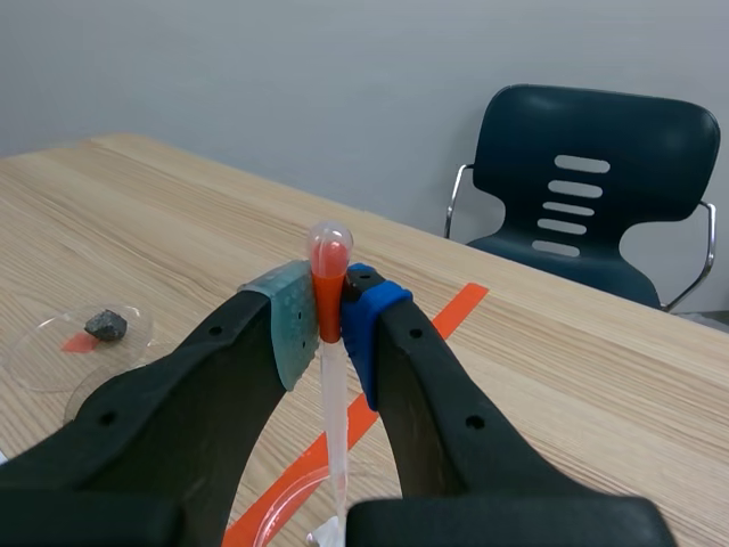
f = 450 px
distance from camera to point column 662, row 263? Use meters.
Roughly 1.114 m
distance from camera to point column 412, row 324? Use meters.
Roughly 0.091 m
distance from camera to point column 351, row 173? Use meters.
Roughly 1.120 m
